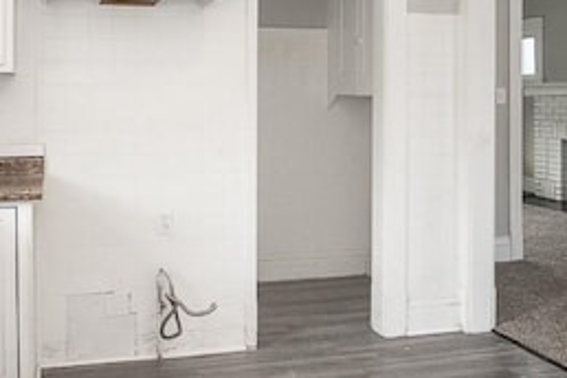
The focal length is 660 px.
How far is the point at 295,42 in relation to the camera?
4.90 meters

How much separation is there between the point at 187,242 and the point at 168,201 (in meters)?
0.24

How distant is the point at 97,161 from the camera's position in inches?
126

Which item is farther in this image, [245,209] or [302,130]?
[302,130]

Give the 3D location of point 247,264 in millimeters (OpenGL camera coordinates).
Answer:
(-200, -378, -3478)

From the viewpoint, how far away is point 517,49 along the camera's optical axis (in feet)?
17.6

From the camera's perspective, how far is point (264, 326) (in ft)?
13.0

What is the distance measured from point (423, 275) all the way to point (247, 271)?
3.49ft

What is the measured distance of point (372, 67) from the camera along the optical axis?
14.1ft

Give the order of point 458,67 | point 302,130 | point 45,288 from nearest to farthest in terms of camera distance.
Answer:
point 45,288 < point 458,67 < point 302,130

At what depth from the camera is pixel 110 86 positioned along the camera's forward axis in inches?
125

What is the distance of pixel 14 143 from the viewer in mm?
3075

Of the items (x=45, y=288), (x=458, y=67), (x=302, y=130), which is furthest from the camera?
(x=302, y=130)

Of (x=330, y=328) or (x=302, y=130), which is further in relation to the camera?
(x=302, y=130)

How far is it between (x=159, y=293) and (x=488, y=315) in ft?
6.28

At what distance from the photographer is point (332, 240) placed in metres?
5.09

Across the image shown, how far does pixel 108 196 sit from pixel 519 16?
3730 mm

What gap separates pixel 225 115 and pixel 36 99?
937 millimetres

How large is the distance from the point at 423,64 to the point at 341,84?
1.09 m

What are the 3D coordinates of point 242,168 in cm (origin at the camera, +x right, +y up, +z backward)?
(-22, 12, -341)

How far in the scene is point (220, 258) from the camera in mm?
3455

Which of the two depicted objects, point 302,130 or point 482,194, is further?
point 302,130

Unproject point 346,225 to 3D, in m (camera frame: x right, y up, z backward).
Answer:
(0.45, -0.25, -5.11)
